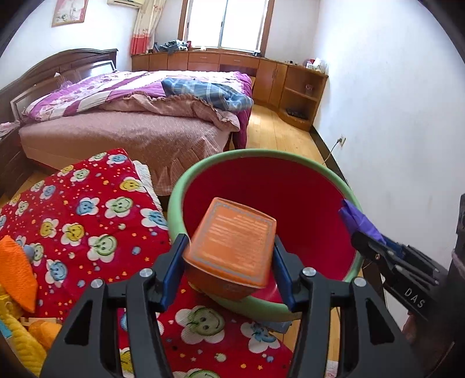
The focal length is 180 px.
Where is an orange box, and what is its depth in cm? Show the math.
Position in the image: (232, 241)
Opposite edges: (190, 240), (271, 263)
Apparent size = √((271 - 190)² + (263 - 240)²) = 84 px
Real size ≈ 4.6 cm
Distance = focal length · real size / apparent size = 180 · 4.6 / 84 = 9.9 cm
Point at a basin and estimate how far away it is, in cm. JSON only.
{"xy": [186, 186], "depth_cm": 19.5}
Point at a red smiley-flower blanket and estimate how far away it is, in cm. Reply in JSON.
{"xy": [87, 209], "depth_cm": 17.3}
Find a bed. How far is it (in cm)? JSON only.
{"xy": [131, 116], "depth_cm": 65.2}
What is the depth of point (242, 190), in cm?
30.4
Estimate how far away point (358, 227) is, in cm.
14.3
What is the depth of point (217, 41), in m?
2.39
